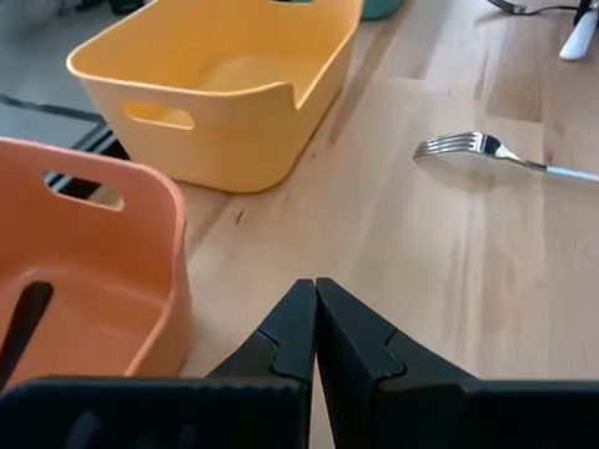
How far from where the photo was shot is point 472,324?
0.192m

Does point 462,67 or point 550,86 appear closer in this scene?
point 550,86

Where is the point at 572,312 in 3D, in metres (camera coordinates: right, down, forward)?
(0.129, 0.042, 0.195)

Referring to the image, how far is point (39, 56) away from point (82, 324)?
316.0 cm

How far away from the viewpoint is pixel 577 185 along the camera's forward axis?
25.3 centimetres

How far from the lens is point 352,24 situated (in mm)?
314

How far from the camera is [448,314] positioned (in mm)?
197

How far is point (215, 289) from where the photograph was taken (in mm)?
212

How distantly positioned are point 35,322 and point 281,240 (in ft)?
0.445

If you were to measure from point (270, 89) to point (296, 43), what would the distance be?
190 mm

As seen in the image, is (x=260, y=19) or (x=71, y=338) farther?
(x=260, y=19)

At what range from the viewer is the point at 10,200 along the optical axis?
193 mm

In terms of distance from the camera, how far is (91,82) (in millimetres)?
217

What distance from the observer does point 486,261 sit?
0.713 ft

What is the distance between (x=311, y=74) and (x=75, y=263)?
0.823 feet

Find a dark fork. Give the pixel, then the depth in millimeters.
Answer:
[10, 357], 186 millimeters

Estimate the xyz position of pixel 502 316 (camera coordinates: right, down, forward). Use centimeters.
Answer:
(9.6, 4.4, 19.5)

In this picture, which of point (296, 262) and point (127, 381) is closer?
point (127, 381)
